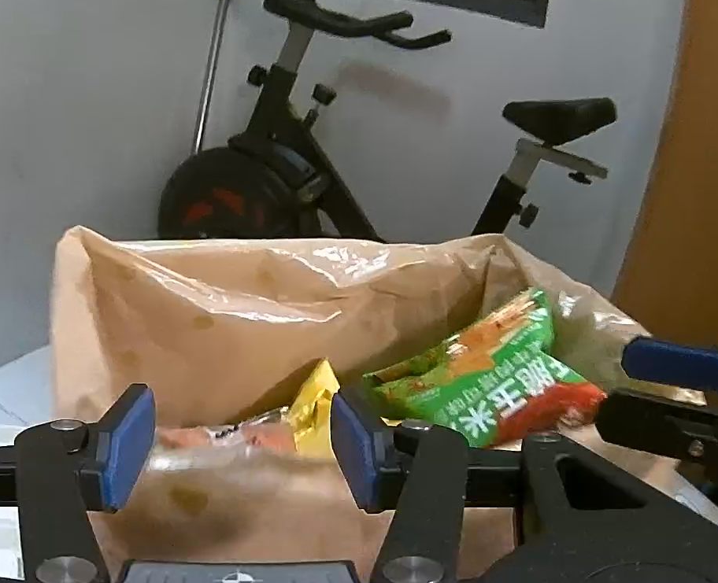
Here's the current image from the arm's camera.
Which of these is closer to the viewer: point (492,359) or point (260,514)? point (260,514)
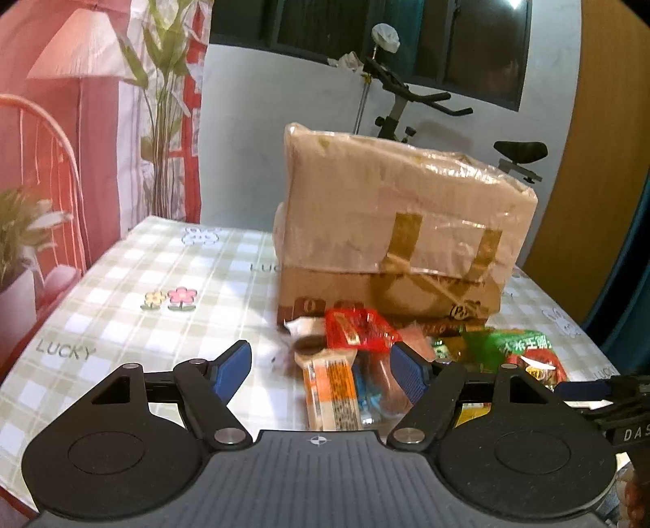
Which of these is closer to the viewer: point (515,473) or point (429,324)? point (515,473)
